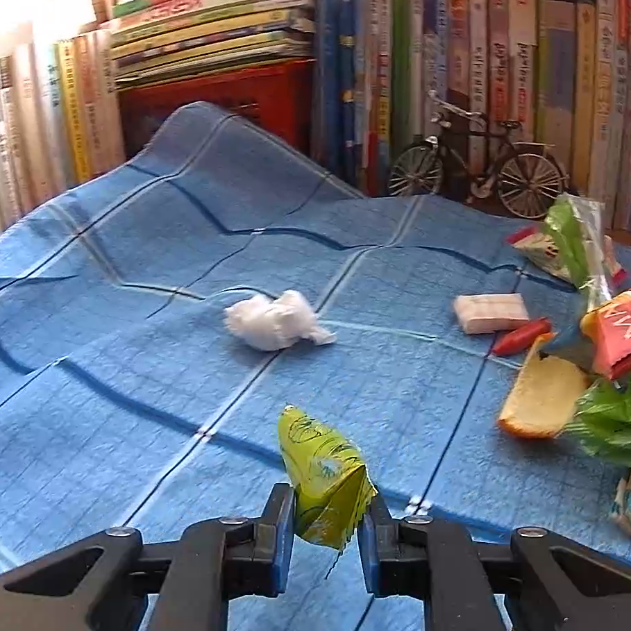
If we cropped this photo down to only its left half, would the model bicycle still be in it? -> No
If a visual-servo error is the white paper ball's pixel position minus the model bicycle's, does the x part of that error point right or left? -> Left
To make 'the model bicycle is ___ the camera than the white paper ball' true, which would you put in the blank, farther from or closer to? -> Farther from
If the small white block near 491,311 and the model bicycle swapped places, would the small white block near 491,311 end up closer to the camera than it is now? -> No
In a coordinate system for this image where y increases upward, would the model bicycle get a lower y value than the small white block near 491,311? -> No
One person says the small white block near 491,311 is left of the white paper ball in the camera view; another says right. Which word did the correct person use: left or right? -> Right
